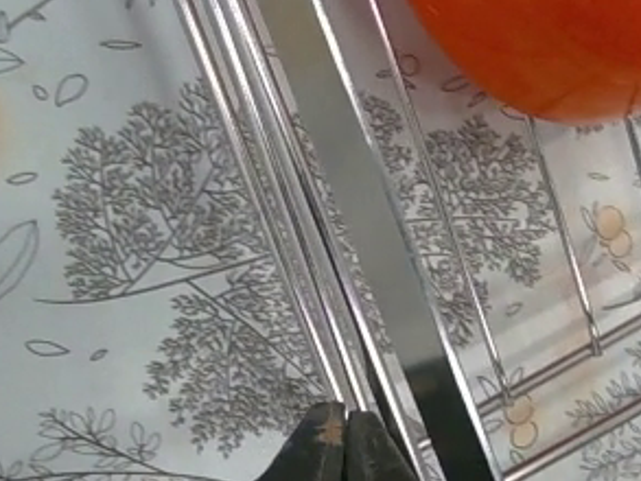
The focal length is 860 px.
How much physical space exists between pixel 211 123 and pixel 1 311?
6.3 centimetres

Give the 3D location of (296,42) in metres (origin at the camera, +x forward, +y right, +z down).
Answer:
(0.125, -0.003, -0.028)

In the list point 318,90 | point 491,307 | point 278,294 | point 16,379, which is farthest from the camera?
point 491,307

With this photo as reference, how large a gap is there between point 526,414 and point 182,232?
0.360 ft

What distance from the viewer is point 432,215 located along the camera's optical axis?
0.23m

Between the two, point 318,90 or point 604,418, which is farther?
point 604,418

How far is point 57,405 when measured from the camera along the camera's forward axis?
7.52 inches

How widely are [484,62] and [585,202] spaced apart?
2.94 inches

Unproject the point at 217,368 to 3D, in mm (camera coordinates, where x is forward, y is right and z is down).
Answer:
(205, -25, 31)

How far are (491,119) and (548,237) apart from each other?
0.122 ft

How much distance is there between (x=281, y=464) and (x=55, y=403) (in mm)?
97

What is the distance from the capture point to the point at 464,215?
0.757 ft

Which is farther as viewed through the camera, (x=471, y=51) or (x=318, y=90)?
(x=471, y=51)

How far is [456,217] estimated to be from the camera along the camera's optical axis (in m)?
0.23

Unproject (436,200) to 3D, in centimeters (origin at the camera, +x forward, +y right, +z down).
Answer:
(22.5, 3.0, -1.0)

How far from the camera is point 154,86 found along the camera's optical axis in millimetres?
200

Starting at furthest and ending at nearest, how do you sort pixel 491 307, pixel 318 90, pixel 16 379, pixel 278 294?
pixel 491 307
pixel 278 294
pixel 16 379
pixel 318 90

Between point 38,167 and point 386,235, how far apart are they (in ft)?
0.32

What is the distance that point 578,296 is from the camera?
0.24 meters

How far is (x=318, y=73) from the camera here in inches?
4.91

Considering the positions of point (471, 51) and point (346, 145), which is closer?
point (346, 145)

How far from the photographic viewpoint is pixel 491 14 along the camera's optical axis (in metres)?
0.18

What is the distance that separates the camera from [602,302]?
249 mm
